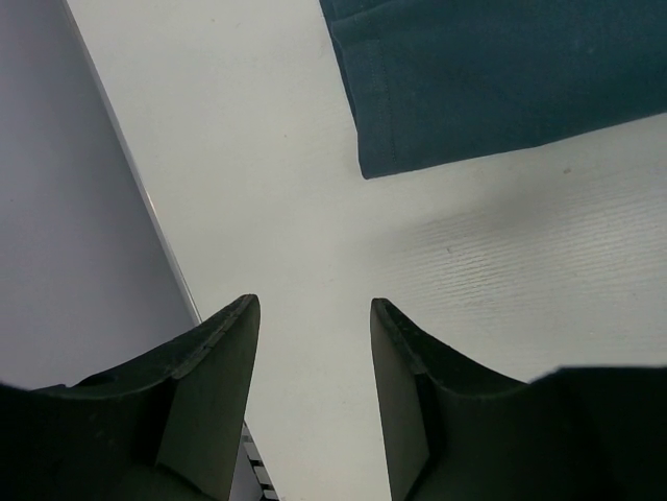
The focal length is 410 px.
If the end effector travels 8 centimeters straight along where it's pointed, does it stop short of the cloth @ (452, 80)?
yes
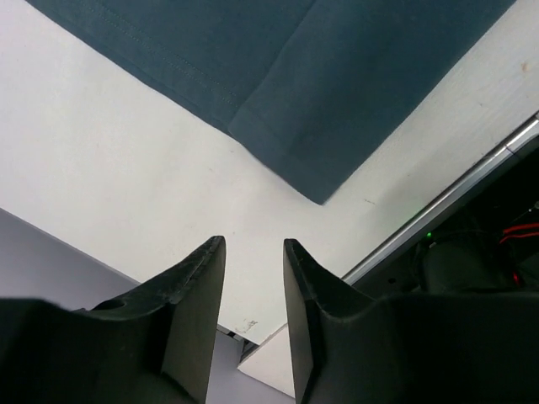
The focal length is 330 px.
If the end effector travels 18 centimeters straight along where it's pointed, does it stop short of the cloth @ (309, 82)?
no
